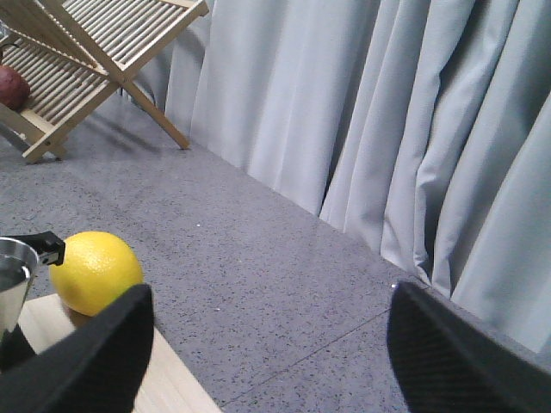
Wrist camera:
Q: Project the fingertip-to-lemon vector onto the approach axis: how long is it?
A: 19.4 cm
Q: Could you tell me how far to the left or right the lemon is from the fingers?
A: 13.7 cm left
